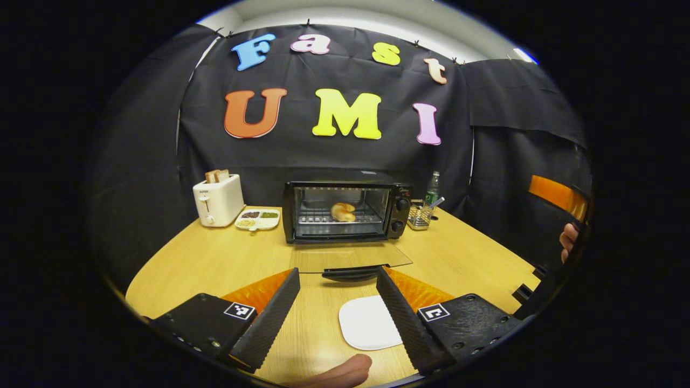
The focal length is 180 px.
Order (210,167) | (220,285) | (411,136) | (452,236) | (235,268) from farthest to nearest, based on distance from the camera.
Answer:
(411,136) > (210,167) > (452,236) > (235,268) > (220,285)

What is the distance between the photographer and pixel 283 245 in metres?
0.406

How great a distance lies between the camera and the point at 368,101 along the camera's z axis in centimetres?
69.9

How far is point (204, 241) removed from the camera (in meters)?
0.353

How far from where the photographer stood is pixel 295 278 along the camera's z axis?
0.131m

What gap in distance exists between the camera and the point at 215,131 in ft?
1.853

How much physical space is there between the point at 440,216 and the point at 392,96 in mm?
699

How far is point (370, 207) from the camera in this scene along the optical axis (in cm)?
55.3

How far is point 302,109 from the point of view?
0.663m

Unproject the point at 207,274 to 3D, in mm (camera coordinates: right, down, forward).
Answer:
(-287, 184, 247)

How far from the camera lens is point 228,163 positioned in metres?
0.633

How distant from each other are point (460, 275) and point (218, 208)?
676mm

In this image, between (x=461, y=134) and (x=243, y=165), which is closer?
(x=243, y=165)

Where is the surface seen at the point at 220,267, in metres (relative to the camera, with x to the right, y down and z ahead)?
(-0.269, 0.174, 0.279)

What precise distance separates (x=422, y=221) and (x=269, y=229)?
1.582 feet

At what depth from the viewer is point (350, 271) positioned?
10.77 inches

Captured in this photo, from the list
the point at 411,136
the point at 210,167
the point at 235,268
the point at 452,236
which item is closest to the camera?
the point at 235,268

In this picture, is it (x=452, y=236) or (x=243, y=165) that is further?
(x=243, y=165)

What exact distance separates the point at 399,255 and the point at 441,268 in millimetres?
117

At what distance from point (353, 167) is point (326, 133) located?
214 mm

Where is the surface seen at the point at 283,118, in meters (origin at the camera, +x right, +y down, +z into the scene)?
(-0.261, -0.400, 0.656)

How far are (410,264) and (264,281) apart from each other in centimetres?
34.1
